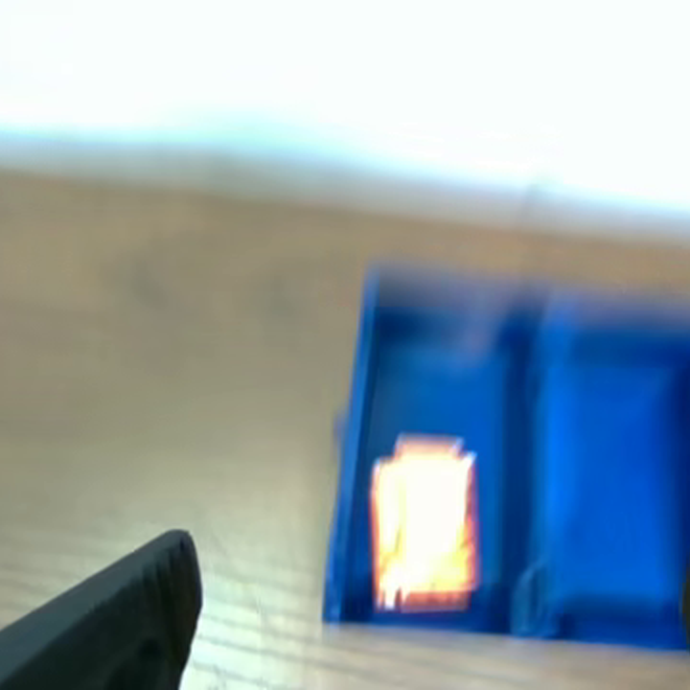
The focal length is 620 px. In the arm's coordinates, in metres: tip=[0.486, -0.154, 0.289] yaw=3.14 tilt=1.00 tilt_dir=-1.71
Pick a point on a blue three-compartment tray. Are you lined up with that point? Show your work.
Blue three-compartment tray: pixel (633, 478)
Where the gripper would land if lowered straight down: (348, 658)
Gap right in the image ~ 0.179 m
Gap up in the image ~ 0.117 m
Image right, in the arm's axes = (cos(yaw), sin(yaw)) = (cos(3.14), sin(3.14)) = (-1.000, 0.002)
Image up, in the arm's axes = (-sin(yaw), cos(yaw)) = (-0.002, -1.000)
Move = gap right * image right + gap up * image up = 0.179 * (-1.000, 0.002) + 0.117 * (-0.002, -1.000) = (-0.179, -0.117) m
New position = tip + move = (0.486, -0.154) + (-0.179, -0.117) = (0.307, -0.271) m
Distance to move = sqrt((-0.179)**2 + (-0.117)**2) = 0.214 m
Lined up (within 0.02 m)? 0.214 >= 0.02, so no
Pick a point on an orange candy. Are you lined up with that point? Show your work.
Orange candy: pixel (426, 526)
Where the gripper would land if lowered straight down: (348, 658)
Gap right in the image ~ 0.036 m
Gap up in the image ~ 0.069 m
Image right, in the arm's axes = (cos(yaw), sin(yaw)) = (cos(3.14), sin(3.14)) = (-1.000, 0.002)
Image up, in the arm's axes = (-sin(yaw), cos(yaw)) = (-0.002, -1.000)
Move = gap right * image right + gap up * image up = 0.036 * (-1.000, 0.002) + 0.069 * (-0.002, -1.000) = (-0.036, -0.069) m
New position = tip + move = (0.486, -0.154) + (-0.036, -0.069) = (0.450, -0.223) m
Distance to move = sqrt((-0.036)**2 + (-0.069)**2) = 0.078 m
Lined up (within 0.02 m)? 0.078 >= 0.02, so no
